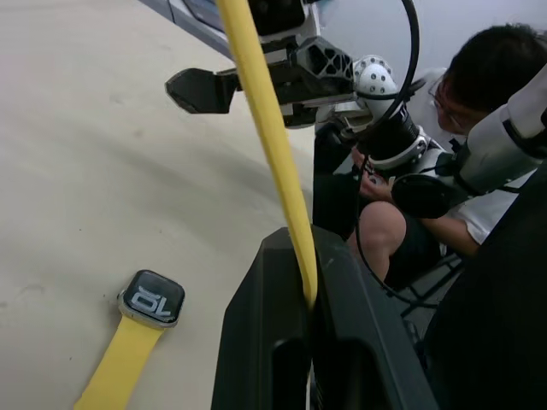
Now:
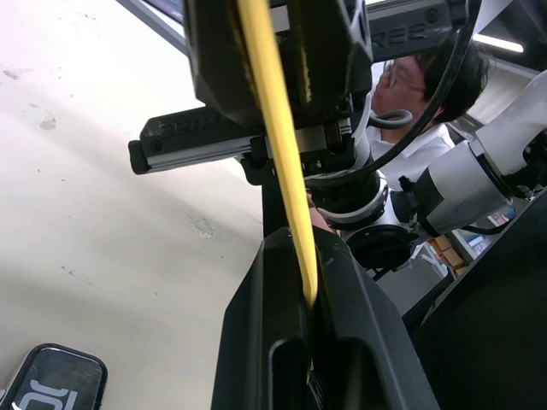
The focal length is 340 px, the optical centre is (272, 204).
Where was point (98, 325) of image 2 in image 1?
[178, 262]
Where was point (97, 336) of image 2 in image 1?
[177, 269]
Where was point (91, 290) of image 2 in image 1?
[173, 240]
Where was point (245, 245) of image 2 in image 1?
hidden
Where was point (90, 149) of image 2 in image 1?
[169, 145]
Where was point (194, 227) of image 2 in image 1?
[248, 204]
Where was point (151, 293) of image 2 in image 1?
[215, 246]
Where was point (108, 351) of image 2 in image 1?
[185, 279]
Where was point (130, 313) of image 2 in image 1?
[199, 257]
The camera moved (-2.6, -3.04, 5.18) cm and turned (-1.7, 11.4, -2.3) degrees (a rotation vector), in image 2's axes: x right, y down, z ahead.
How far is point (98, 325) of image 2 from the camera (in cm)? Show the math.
Match in image 1: (178, 262)
Lens distortion: small
With the camera's turn undone = (178, 262) rotated by (1.7, -11.4, 2.3) degrees = (98, 250)
Shift in y = 250 - 325 = -75 px
Pixels from centre = 250 - 204 = 46 px
Depth = (focal length * move down - pixels from centre * move ahead) / shift = (340 * (-3.04) - 46 * 5.18) / (-75) = (-1033.6 - 238.28) / (-75) = -1271.88 / (-75) = 17.0 cm
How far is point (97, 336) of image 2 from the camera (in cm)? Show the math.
Match in image 1: (177, 269)
Lens distortion: small
With the camera's turn undone = (177, 269) rotated by (1.7, -11.4, 2.3) degrees = (97, 258)
Shift in y = 258 - 336 = -78 px
Pixels from centre = 258 - 204 = 54 px
Depth = (focal length * move down - pixels from centre * move ahead) / shift = (340 * (-3.04) - 54 * 5.18) / (-78) = (-1033.6 - 279.72) / (-78) = -1313.32 / (-78) = 16.8 cm
